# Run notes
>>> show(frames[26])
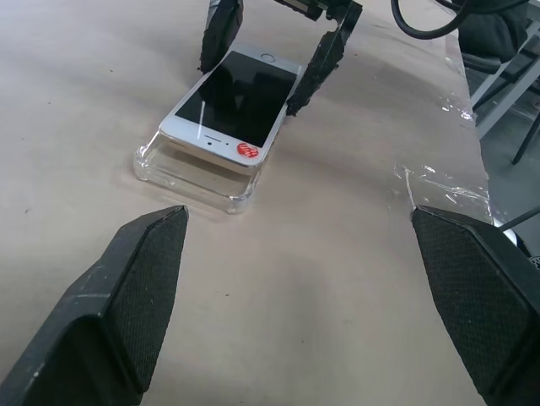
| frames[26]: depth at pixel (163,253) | 8.2 centimetres |
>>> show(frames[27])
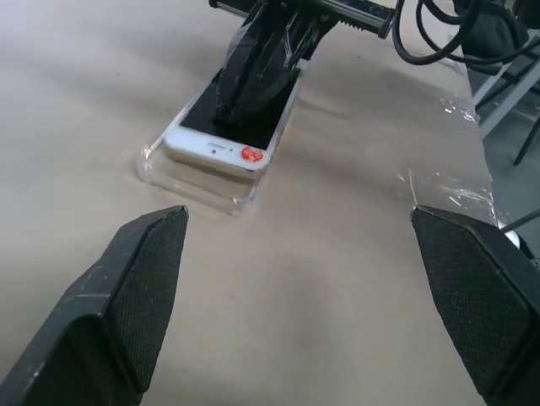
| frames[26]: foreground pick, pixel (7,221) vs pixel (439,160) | Pixel (7,221) |
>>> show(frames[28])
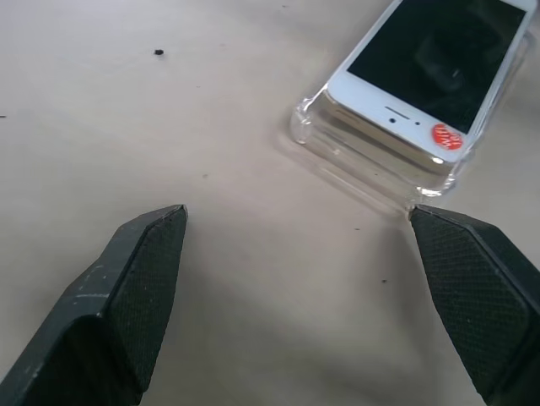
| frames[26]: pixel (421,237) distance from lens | 9.7 centimetres |
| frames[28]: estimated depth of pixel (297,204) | 11.2 centimetres |
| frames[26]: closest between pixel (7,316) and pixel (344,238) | Pixel (7,316) |
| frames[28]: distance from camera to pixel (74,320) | 5.4 centimetres |
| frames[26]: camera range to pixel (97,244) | 12.6 centimetres |
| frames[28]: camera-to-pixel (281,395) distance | 8.5 centimetres |
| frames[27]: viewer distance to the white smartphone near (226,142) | 17.2 centimetres |
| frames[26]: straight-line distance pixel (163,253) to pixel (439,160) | 21.1 centimetres |
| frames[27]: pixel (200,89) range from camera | 19.7 centimetres |
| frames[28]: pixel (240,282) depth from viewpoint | 9.8 centimetres |
